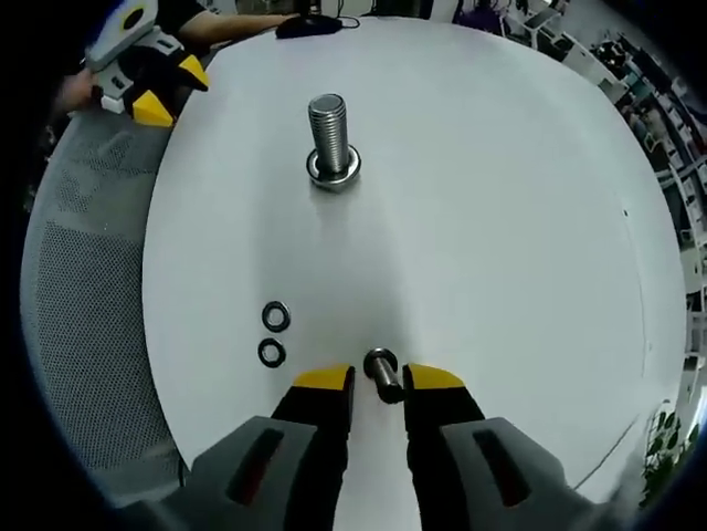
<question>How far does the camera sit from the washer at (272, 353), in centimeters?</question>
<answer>13.2 cm</answer>
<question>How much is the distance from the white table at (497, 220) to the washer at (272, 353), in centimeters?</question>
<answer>18.6 cm</answer>
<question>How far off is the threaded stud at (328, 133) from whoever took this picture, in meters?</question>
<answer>0.110 m</answer>
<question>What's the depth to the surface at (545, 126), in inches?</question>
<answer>7.7 in</answer>
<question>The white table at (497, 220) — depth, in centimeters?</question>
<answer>15.8 cm</answer>
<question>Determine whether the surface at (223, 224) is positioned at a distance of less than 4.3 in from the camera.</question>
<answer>no</answer>
